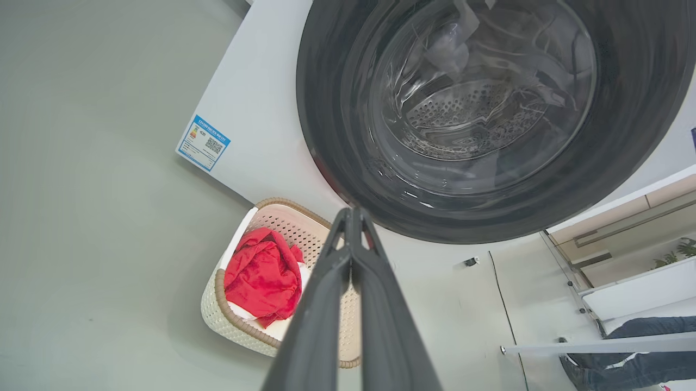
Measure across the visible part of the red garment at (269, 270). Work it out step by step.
Physical span ≈ 13.1 cm
Edge pixels: (249, 312), (284, 241)
Span in the image = √((284 − 249)² + (312 − 241)²) = 79 px
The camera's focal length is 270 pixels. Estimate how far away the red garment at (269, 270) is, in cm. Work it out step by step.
Distance from the camera = focal length × physical span / span in the image = 270 × 13.1 / 79 = 44.8 cm
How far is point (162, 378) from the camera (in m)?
0.374
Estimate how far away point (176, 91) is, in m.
0.629
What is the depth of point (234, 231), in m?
0.562
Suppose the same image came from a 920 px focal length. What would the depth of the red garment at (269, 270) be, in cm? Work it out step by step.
Distance from the camera = focal length × physical span / span in the image = 920 × 13.1 / 79 = 152.6 cm
